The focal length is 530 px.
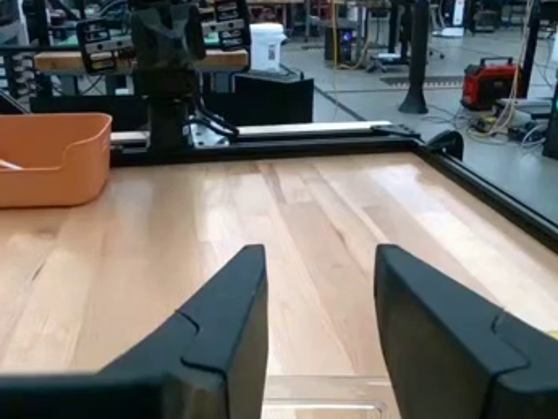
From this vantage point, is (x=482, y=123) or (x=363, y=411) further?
(x=482, y=123)

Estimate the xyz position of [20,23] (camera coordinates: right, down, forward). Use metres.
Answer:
(-1.070, -0.769, 2.110)

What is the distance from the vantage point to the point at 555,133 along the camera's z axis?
3.613 m

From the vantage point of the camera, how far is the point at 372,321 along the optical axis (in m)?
0.402

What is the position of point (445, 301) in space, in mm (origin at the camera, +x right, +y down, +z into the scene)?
(25, 14, 79)

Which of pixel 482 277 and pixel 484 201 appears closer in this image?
pixel 482 277

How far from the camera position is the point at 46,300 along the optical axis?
420 mm

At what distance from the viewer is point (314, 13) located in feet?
18.051

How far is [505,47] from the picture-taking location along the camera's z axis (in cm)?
545.8

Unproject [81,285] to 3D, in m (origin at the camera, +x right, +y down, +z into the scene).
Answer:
(-0.167, 0.064, 0.442)

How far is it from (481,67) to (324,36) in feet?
5.701

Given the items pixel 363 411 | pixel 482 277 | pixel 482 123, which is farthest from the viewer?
pixel 482 123

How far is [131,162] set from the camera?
2.438ft

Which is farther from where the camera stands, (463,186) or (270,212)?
(463,186)

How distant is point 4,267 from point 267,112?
7.699 ft

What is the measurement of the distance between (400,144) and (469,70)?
171.44 inches

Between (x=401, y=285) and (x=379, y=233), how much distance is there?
464mm

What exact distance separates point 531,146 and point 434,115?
0.910m

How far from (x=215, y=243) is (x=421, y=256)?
19.8 centimetres

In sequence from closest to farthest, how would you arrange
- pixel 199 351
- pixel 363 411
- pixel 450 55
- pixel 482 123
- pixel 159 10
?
pixel 199 351, pixel 363 411, pixel 159 10, pixel 482 123, pixel 450 55

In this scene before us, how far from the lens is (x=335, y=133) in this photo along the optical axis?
2.820ft

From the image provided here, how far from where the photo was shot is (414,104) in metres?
4.720

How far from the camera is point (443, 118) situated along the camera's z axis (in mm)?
4478
